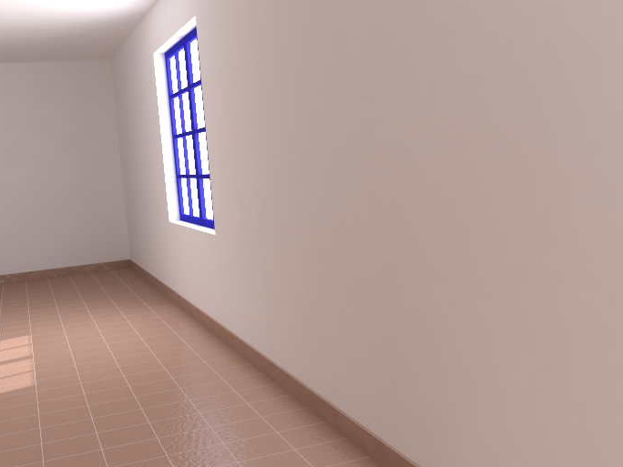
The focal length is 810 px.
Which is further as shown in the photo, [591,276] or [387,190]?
[387,190]

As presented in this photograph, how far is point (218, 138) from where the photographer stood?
4980mm

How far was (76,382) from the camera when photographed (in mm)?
4679

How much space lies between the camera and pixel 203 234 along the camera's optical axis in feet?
18.6

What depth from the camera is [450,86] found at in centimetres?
229

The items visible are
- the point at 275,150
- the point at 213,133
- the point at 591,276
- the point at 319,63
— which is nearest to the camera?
the point at 591,276

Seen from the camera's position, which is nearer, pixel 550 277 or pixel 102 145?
pixel 550 277

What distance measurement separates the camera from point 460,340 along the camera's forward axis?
241 cm

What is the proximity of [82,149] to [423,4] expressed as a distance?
25.6 ft

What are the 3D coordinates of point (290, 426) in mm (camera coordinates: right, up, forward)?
(-93, -850, 3607)

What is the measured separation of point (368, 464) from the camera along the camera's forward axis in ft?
10.2

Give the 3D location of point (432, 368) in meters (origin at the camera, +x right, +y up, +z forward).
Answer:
(0.39, -0.43, 2.61)

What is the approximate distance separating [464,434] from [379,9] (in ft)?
4.56

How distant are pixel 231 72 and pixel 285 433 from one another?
6.73 ft

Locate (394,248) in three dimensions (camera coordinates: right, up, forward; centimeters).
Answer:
(29, -5, 277)

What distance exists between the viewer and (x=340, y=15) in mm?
2978

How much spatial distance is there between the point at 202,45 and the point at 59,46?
382cm

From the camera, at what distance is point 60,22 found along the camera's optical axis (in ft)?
22.8

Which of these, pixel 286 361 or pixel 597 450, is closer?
pixel 597 450

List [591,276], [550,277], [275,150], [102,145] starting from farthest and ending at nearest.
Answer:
1. [102,145]
2. [275,150]
3. [550,277]
4. [591,276]

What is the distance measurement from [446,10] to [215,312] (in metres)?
3.69

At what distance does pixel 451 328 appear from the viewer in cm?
246

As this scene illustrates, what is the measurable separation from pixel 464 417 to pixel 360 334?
77 centimetres
